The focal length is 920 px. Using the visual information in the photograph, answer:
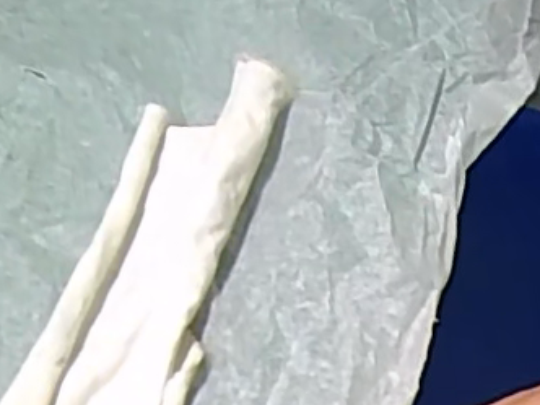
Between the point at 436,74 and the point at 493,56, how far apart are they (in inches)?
0.87

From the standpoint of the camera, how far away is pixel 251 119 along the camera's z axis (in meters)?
0.227

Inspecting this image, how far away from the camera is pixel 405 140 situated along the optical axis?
227 millimetres

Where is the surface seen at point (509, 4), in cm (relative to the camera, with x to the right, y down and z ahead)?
(7.0, -5.8, 26.6)

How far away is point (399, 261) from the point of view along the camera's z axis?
0.671 ft

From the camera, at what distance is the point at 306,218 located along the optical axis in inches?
8.45

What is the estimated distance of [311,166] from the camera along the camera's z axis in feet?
0.729

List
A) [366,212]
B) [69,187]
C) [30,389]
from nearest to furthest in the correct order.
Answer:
[30,389], [366,212], [69,187]

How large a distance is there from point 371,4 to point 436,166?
0.057 m

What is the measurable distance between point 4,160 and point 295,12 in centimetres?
8.9

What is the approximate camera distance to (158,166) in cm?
23.4

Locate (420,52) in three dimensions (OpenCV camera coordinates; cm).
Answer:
(4.1, -4.0, 24.7)

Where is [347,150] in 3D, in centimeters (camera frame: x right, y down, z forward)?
(1.8, -1.2, 21.9)

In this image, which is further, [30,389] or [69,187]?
[69,187]

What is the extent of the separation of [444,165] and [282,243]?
0.045 meters

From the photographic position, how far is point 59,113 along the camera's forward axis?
9.90 inches

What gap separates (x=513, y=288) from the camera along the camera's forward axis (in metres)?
1.027

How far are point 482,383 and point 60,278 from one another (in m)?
0.920

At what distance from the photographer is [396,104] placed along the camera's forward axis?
23.1cm

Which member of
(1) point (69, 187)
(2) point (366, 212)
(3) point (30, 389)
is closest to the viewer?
(3) point (30, 389)

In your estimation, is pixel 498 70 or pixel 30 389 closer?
pixel 30 389

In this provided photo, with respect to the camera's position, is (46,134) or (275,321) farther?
(46,134)

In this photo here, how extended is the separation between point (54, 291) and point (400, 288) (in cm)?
8.1
